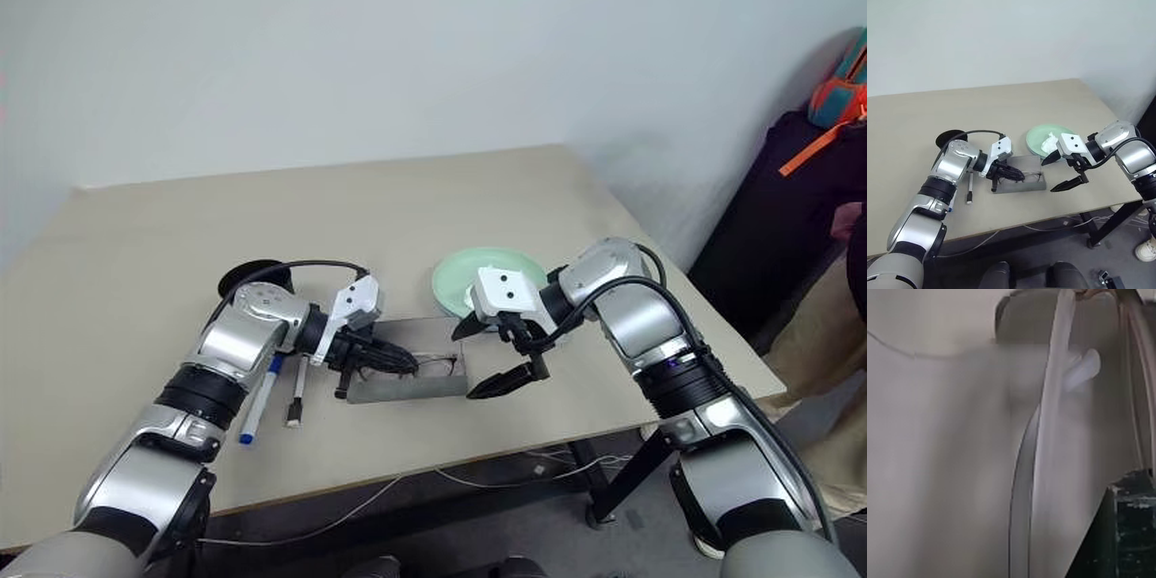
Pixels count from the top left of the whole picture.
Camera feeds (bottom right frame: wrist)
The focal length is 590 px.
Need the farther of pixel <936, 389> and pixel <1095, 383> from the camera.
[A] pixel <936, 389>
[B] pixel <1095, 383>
A
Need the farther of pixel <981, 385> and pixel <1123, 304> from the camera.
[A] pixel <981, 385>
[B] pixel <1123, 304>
A
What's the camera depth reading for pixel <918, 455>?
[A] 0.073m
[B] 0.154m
B
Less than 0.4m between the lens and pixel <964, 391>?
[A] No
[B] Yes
B
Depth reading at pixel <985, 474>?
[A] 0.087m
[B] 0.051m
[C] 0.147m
C
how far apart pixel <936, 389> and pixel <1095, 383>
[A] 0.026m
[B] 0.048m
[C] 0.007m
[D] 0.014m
B
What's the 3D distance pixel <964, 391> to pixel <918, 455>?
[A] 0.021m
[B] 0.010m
A
